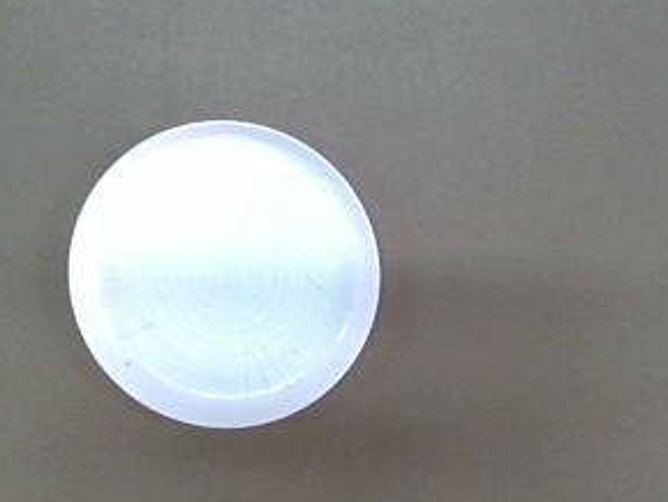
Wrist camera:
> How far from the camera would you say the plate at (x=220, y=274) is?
About 545 millimetres.
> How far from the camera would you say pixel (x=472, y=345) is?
About 559 millimetres.
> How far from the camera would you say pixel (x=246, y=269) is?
About 545 millimetres.
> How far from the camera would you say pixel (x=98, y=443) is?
About 562 millimetres.
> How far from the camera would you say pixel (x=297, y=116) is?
About 537 millimetres.
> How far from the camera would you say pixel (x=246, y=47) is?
About 530 millimetres.
